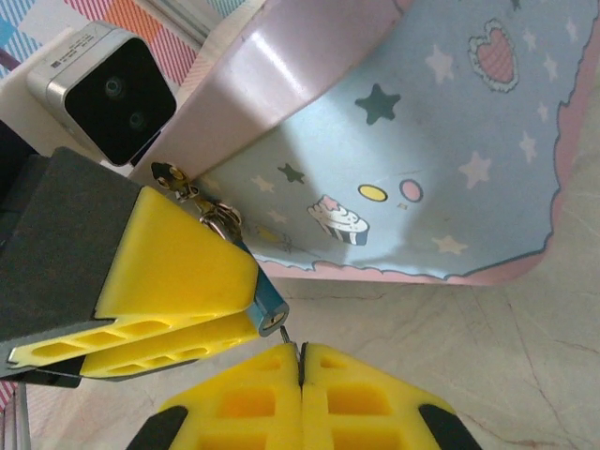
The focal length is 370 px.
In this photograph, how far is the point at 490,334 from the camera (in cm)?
12.6

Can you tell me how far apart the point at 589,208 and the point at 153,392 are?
28.8cm

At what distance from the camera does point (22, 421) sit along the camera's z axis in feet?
1.626

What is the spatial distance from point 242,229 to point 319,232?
3.3 cm

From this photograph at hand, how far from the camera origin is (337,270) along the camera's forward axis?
0.098 metres

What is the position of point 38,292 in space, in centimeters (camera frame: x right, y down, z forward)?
(-5.9, 1.5, 8.4)

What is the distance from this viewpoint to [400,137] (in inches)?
2.05

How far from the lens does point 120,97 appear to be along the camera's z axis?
0.475ft

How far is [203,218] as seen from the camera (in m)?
0.107

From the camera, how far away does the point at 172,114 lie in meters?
0.173

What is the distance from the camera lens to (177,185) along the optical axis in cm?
10.4

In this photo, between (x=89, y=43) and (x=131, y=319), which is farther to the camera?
(x=89, y=43)

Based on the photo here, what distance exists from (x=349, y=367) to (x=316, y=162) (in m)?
0.044

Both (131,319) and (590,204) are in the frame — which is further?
(590,204)

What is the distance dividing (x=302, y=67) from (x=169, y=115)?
0.470ft

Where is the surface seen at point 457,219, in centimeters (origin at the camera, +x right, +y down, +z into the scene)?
(2.7, -0.1, 6.1)

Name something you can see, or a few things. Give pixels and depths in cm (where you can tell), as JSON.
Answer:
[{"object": "small metal ring", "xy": [202, 202]}, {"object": "small blue-green padlock", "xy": [268, 306], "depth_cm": 10.4}, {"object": "key", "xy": [284, 333]}]

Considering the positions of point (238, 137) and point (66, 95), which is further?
point (66, 95)
